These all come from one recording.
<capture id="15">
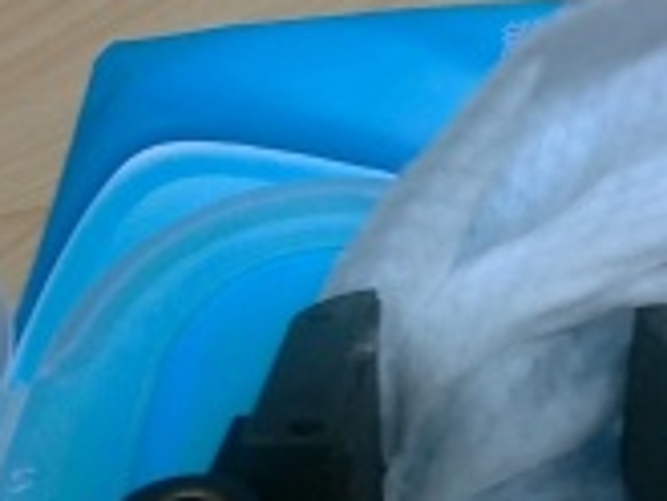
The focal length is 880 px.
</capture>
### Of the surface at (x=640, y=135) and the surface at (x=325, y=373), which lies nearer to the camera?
Should be the surface at (x=325, y=373).

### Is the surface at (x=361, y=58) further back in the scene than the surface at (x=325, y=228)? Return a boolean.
True

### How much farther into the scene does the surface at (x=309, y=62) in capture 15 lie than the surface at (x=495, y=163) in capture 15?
It's 3.6 cm deeper.

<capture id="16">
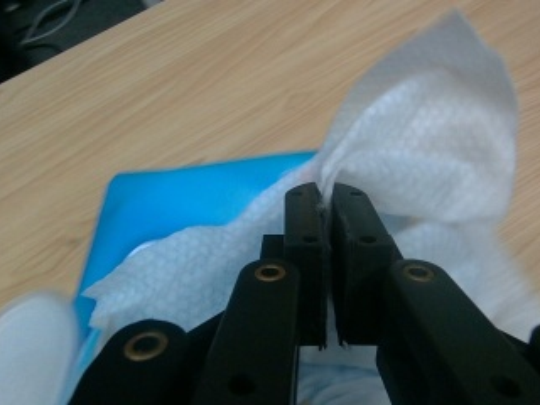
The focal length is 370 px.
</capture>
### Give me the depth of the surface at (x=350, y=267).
Its depth is about 7.6 cm.

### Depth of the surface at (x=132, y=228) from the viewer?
Somewhere near 14.3 cm.

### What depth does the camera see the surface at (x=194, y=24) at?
Somewhere near 31.2 cm.

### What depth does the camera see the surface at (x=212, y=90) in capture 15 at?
15.7 cm, roughly.

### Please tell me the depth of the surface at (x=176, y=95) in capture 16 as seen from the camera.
Depth: 27.2 cm.

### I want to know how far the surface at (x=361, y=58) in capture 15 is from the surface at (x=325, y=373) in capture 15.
Roughly 8.1 cm.

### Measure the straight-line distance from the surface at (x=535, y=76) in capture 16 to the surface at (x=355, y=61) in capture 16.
About 11.1 cm, straight-line.

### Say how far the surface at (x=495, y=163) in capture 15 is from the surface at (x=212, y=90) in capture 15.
Roughly 5.9 cm in a straight line.

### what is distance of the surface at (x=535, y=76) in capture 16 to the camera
Estimated at 21.3 cm.

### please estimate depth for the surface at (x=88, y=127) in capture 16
It's about 27.6 cm away.

